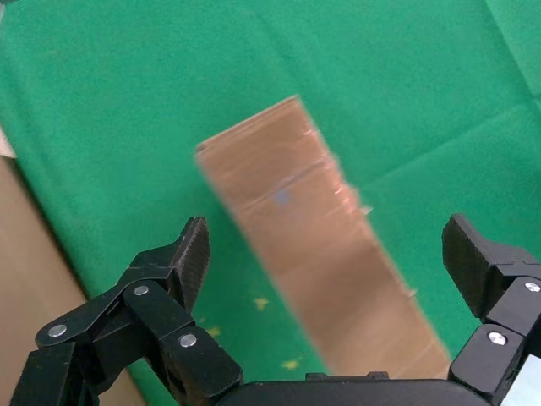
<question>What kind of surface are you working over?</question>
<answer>I'm working over a green cloth with some creases in it.</answer>
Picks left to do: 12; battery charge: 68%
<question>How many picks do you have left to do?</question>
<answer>I have 12 picks left to do.</answer>
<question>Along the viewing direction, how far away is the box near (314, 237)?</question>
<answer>Close to 6.5 inches.</answer>
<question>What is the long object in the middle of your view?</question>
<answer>It looks like a long brown cardboard box.</answer>
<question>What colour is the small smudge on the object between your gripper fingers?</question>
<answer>The small smudge is blue.</answer>
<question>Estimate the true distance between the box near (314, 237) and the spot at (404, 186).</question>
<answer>approx 11.8 inches</answer>
